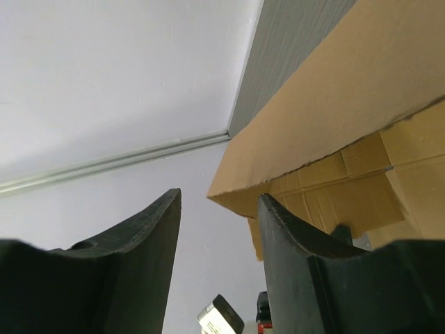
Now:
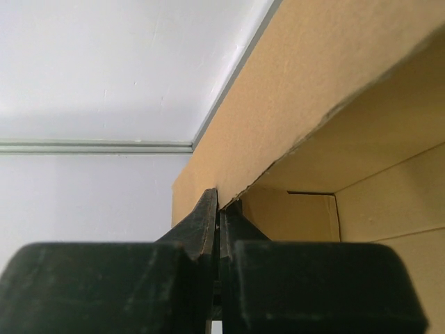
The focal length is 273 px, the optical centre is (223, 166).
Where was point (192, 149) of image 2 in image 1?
[229, 137]
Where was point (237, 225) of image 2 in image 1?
on the gripper
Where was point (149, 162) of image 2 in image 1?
[192, 158]
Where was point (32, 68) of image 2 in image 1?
[75, 94]
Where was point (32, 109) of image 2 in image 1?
[82, 133]
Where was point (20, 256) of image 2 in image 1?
on the gripper
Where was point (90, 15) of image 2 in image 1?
[113, 28]
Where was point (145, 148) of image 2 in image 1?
[186, 146]
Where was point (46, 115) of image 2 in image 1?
[94, 136]
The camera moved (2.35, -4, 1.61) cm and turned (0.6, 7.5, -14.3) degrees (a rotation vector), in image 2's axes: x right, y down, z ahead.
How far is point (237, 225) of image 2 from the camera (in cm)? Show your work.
Match in image 1: it moves with the camera, so can't triangulate
Estimated depth ≈ 9.8 cm
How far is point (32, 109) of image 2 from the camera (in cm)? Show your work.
Match in image 1: (82, 133)
Lens distortion: small
With the camera's turn undone = (82, 133) rotated by (-0.6, -7.5, 14.3) degrees = (48, 92)
Shift in y = 92 - 109 = -17 px
Pixels from centre = 92 - 166 = -74 px
Depth = (focal length * move down - pixels from centre * move ahead) / shift = (273 * (-4) - (-74) * 1.61) / (-17) = (-1092 - (-119.14)) / (-17) = -972.86 / (-17) = 57.2 cm
